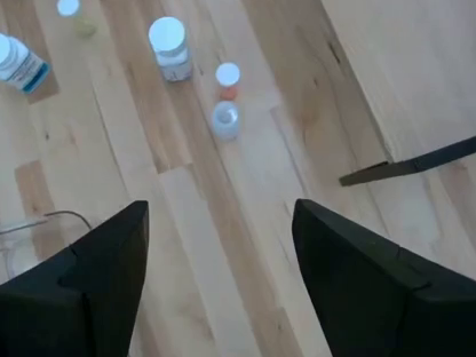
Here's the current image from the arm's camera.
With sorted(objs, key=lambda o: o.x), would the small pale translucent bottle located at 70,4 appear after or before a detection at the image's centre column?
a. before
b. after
a
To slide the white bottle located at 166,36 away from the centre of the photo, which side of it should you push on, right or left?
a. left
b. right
b
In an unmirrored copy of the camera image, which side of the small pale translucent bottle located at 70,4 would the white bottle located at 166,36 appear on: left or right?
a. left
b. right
b
